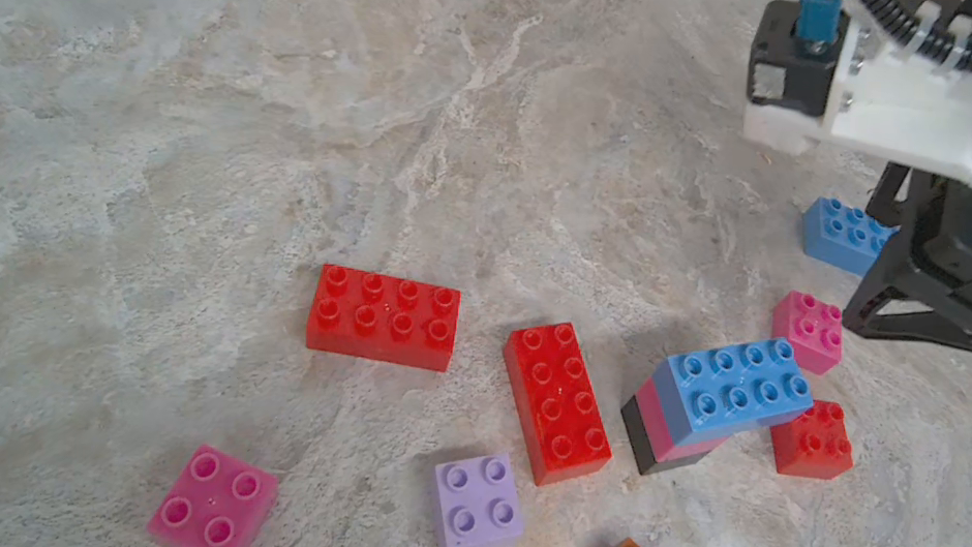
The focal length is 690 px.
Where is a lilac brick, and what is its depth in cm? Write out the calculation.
Location: (481, 520)
Endpoints: (437, 511), (516, 496)
Size in pixels = sqrt((516 - 437)^2 + (511 - 496)^2) = 80 px
Real size: about 3.0 cm
Distance from the camera = focal length * real size / size in pixels = 690 * 3.0 / 80 = 25.9 cm
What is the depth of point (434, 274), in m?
0.338
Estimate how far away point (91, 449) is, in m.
0.257
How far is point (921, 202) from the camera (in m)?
0.276
